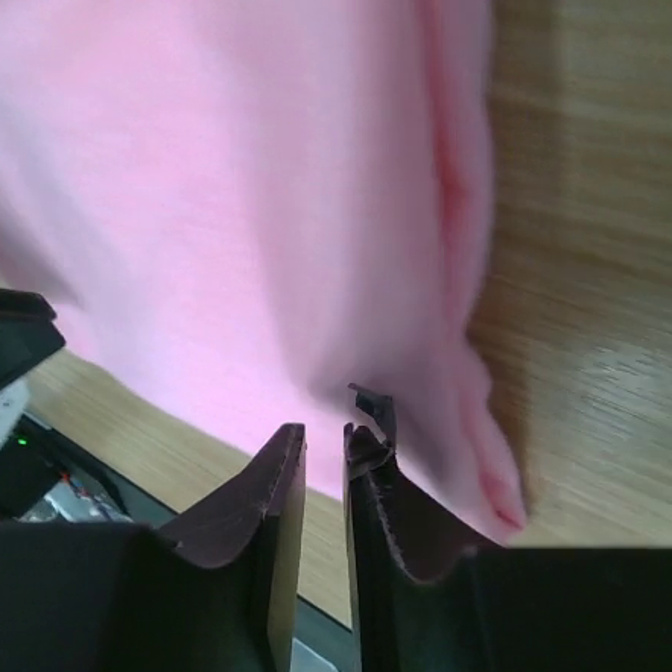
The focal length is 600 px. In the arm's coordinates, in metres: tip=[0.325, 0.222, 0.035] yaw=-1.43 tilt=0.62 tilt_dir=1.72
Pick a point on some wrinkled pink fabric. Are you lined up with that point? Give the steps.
Wrinkled pink fabric: pixel (237, 189)
Where the gripper would land if lowered straight down: (355, 397)
Error right in the picture ≈ -0.036 m
Error up in the picture ≈ 0.047 m
Picture right, in the arm's axes = (cos(yaw), sin(yaw)) = (cos(-1.43), sin(-1.43)) = (0.140, -0.990)
Picture up, in the arm's axes = (-sin(yaw), cos(yaw)) = (0.990, 0.140)
Move = error right * picture right + error up * picture up = -0.036 * (0.140, -0.990) + 0.047 * (0.990, 0.140) = (0.041, 0.042) m
New position = tip + move = (0.325, 0.222) + (0.041, 0.042) = (0.366, 0.264) m
Distance to move = sqrt(0.041^2 + 0.042^2) = 0.059 m
Lined up (within 0.02 m)? 0.059 >= 0.02, so no
